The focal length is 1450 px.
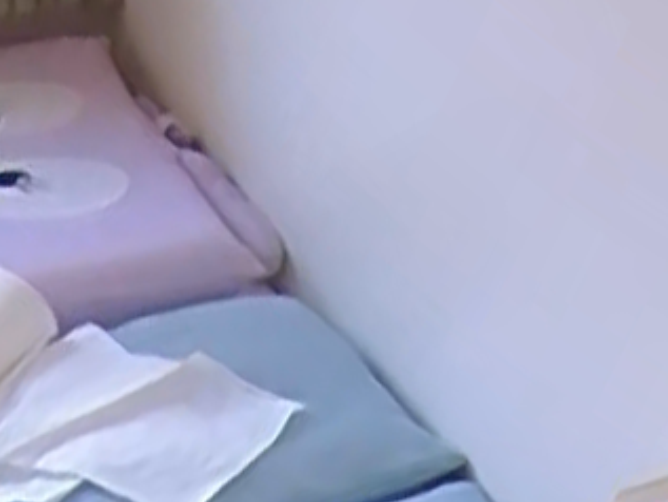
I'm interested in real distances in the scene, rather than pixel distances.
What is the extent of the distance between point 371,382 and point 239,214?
1.307 ft

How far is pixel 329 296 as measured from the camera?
5.147 feet

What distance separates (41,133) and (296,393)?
708 millimetres

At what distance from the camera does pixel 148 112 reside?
2.111m

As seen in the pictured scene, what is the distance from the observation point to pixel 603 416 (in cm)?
110.8

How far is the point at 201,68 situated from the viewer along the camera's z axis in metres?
2.145

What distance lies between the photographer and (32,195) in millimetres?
1775

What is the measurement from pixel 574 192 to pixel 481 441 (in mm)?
299

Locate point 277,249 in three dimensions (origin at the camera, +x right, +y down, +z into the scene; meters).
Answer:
(-0.067, -0.001, 1.732)

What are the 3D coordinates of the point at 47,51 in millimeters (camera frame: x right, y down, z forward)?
(-409, -283, 2146)

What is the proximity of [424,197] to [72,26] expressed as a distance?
1059mm

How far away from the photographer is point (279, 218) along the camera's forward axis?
1.733 meters

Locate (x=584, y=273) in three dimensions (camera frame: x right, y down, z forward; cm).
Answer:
(19.0, 1.6, 109.1)

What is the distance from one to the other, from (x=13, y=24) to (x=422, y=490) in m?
1.232

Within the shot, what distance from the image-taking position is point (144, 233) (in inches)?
68.94

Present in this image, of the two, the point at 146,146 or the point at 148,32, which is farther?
the point at 148,32

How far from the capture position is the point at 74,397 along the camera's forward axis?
4.578 feet

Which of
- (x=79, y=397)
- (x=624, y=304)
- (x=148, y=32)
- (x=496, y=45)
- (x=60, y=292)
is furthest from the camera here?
(x=148, y=32)

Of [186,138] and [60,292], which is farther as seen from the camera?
[186,138]

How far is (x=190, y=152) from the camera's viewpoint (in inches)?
76.65

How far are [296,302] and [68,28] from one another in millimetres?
828

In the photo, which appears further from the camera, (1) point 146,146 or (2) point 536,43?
(1) point 146,146

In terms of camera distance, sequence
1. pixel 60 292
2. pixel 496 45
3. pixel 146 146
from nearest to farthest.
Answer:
1. pixel 496 45
2. pixel 60 292
3. pixel 146 146
